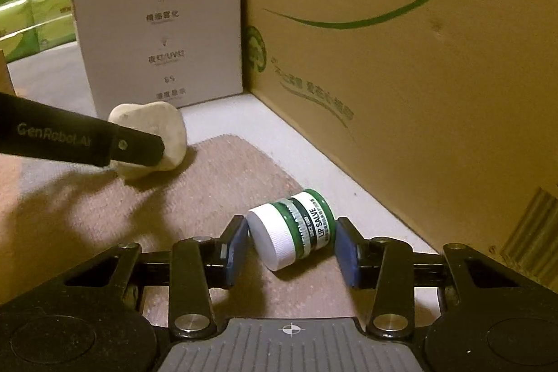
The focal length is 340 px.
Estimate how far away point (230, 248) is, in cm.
10.0
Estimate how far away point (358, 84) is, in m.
0.17
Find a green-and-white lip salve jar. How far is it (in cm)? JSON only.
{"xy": [287, 229], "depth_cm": 12.4}
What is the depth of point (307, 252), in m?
0.13
